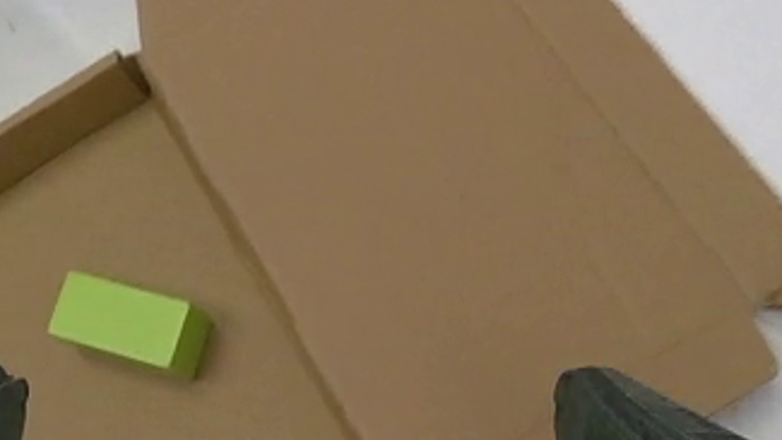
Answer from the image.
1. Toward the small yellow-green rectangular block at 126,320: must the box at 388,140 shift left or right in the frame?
Left.
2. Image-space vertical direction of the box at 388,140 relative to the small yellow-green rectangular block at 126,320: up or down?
Up.
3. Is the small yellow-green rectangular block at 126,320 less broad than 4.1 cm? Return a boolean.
True
